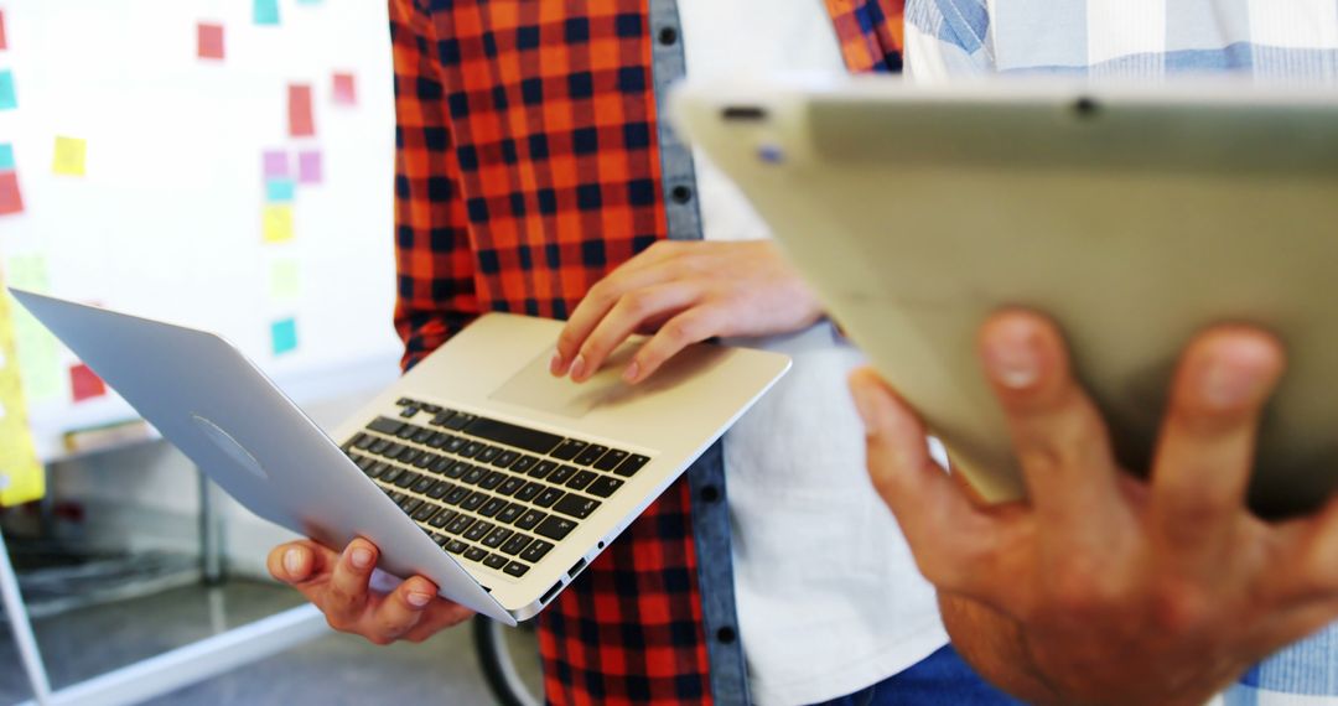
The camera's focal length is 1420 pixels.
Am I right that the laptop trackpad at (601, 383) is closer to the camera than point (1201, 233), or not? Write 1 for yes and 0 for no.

0

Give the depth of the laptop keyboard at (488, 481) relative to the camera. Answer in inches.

About 25.9 inches.

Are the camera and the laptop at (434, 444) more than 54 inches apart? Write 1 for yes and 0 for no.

0

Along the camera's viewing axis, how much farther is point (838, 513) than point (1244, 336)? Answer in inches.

About 14.9 inches.

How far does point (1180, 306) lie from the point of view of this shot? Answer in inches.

About 14.3 inches.

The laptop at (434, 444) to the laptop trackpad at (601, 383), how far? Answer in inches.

About 3.4 inches.

